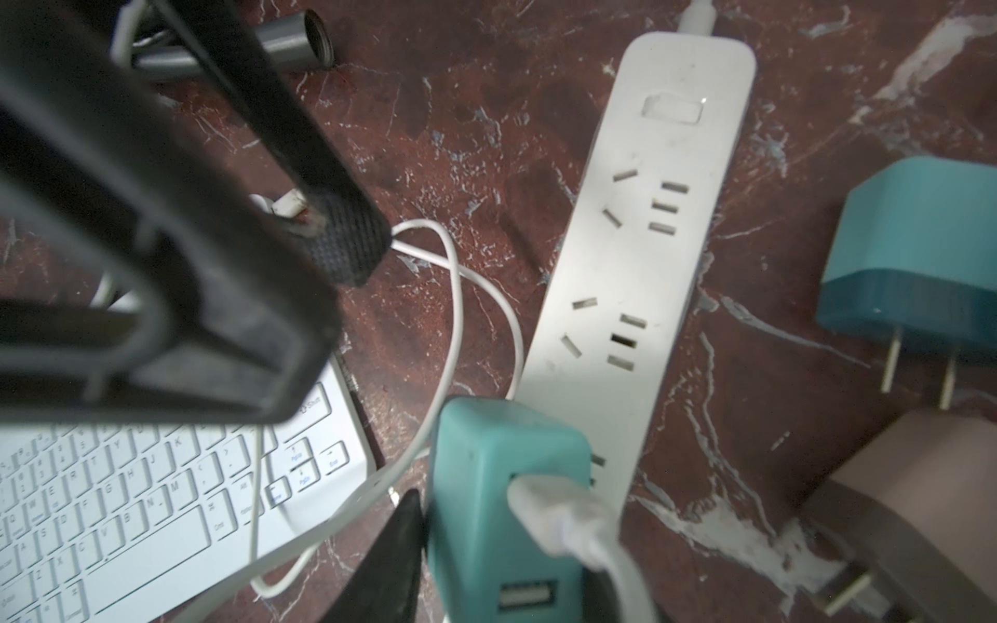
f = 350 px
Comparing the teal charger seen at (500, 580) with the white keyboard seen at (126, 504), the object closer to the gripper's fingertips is the teal charger.
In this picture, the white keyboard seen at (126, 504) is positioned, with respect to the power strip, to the left.
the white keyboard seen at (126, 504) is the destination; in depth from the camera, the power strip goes farther
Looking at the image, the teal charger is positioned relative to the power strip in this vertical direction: down.
